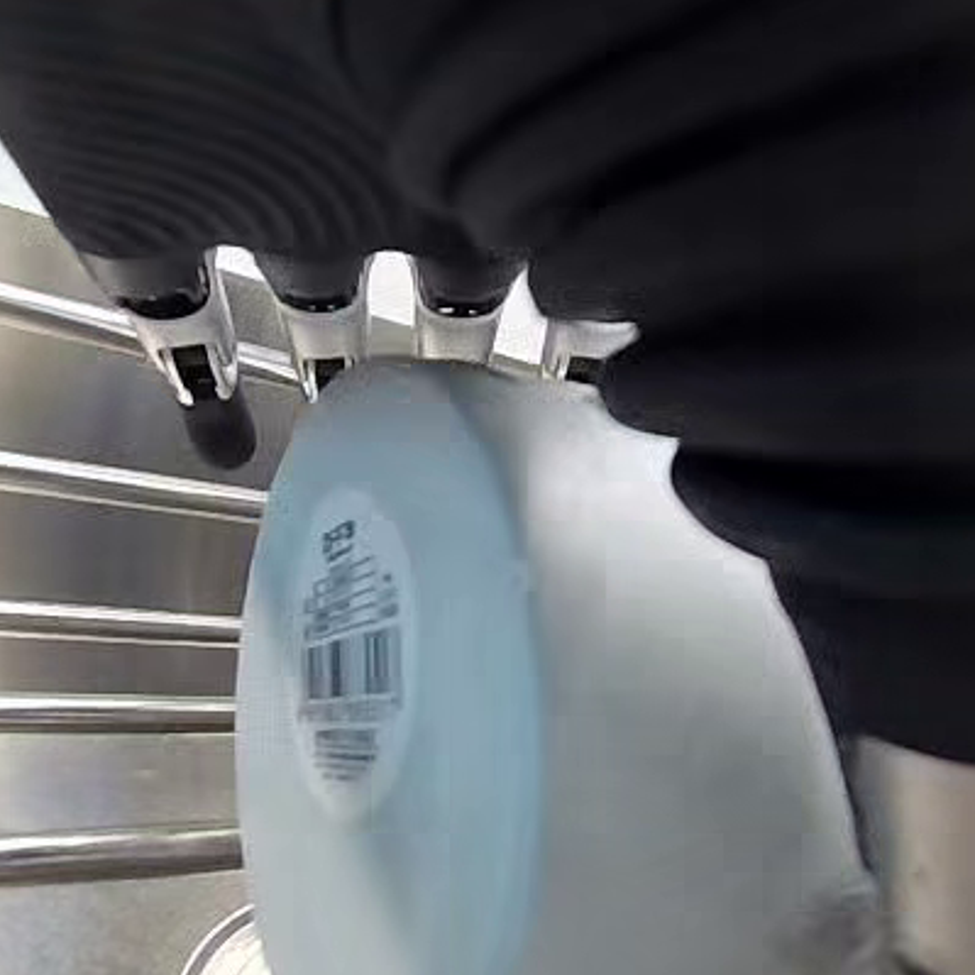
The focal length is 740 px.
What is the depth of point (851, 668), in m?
0.061
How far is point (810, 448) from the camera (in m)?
0.054
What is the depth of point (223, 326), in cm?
13.3
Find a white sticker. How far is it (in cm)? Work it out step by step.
Pixel: (355, 573)
Edges: (354, 492), (354, 817)
Size in the image = 817 - 492 = 325 px
Physical size ≈ 4.5 cm
Distance from the camera = focal length * physical size / size in the image = 740 * 4.5 / 325 = 10.2 cm
